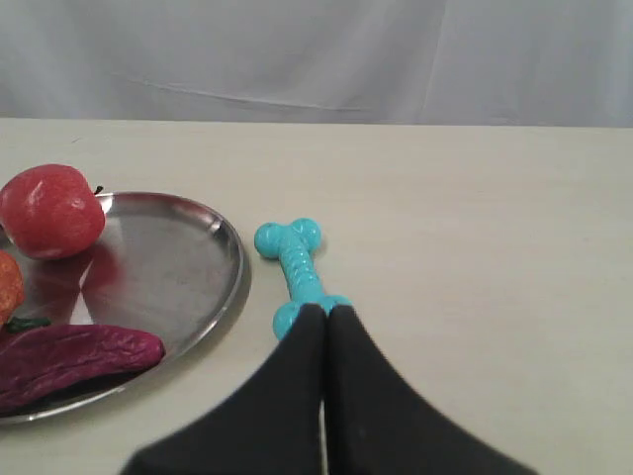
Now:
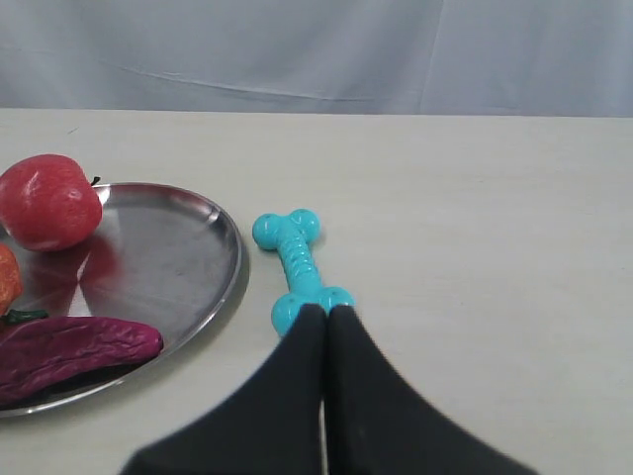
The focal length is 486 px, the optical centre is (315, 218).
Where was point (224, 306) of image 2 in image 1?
[225, 314]
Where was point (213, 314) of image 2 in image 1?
[214, 322]
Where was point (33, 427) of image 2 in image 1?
[33, 435]
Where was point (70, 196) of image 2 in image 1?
[73, 205]
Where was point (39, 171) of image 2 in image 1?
[42, 181]
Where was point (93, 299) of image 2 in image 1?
[95, 307]
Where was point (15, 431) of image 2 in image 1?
[16, 439]
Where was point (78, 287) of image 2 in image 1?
[80, 295]
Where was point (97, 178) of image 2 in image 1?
[100, 188]
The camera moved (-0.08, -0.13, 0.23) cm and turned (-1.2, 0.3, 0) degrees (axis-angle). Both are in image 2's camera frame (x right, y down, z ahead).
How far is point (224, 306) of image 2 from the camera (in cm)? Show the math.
Same point in image 1: (225, 314)
Lens distortion: small
With the camera's turn undone = (225, 314) rotated by (1.2, -0.3, 0) degrees = (223, 304)
Shift in y = 304 − 306 = -2 px, too small to triangulate
Depth by eye ≈ 37.2 cm
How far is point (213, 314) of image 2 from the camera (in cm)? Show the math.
Same point in image 1: (214, 322)
Lens distortion: small
With the camera's turn undone = (214, 322) rotated by (1.2, -0.3, 0) degrees = (212, 312)
Shift in y = 312 − 314 = -2 px, too small to triangulate
Depth by eye ≈ 35.0 cm
